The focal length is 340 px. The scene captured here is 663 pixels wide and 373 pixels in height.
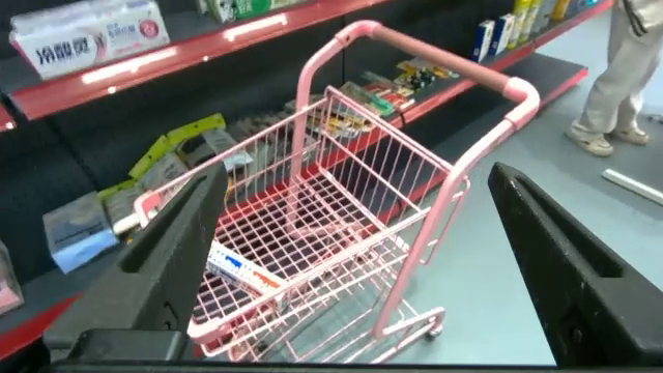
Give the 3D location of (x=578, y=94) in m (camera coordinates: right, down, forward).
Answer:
(1.515, -0.571, 2.053)

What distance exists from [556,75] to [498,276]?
1.414m

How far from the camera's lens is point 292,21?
67.0cm

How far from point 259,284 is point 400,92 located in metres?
0.853

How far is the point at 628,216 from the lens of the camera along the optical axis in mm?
1489

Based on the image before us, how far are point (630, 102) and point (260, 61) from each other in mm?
1814

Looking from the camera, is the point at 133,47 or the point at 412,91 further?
the point at 412,91

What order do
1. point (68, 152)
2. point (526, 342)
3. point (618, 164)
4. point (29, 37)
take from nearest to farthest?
point (29, 37) → point (68, 152) → point (526, 342) → point (618, 164)

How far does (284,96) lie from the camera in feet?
3.579

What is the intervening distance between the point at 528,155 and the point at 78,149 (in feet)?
6.141

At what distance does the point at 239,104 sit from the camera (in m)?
1.013

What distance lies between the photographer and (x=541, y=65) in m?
2.047

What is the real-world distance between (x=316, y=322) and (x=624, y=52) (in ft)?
5.442

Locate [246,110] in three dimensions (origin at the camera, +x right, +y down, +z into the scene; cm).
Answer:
(-26.0, -23.7, 103.6)

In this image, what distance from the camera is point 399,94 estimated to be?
115.2 cm

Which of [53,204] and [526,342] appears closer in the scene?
[53,204]

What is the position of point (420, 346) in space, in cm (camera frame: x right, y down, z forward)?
(29.5, 52.6, 111.9)

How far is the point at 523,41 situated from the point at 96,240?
5.665 ft

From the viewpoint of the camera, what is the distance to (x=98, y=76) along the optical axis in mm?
517

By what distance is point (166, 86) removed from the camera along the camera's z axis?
870 millimetres

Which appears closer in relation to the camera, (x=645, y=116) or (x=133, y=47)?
(x=133, y=47)

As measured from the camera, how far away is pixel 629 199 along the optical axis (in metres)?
1.548

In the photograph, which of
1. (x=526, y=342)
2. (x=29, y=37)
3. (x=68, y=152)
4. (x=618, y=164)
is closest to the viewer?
(x=29, y=37)
